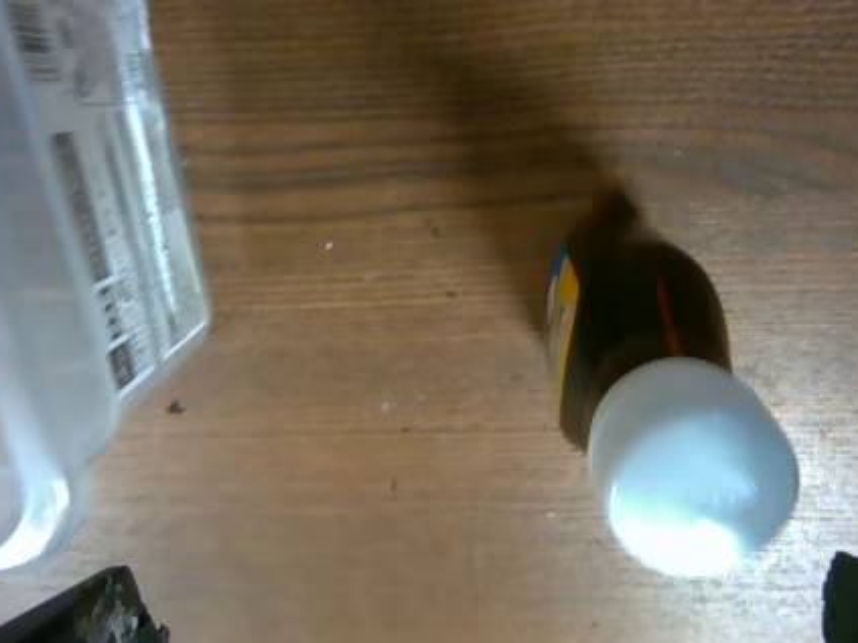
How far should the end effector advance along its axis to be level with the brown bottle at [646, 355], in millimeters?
roughly 36 mm

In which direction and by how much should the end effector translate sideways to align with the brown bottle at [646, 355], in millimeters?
34 mm to the right

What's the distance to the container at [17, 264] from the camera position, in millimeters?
roughly 119 mm

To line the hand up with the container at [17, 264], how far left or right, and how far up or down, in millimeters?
80 mm to the left, 38 mm up

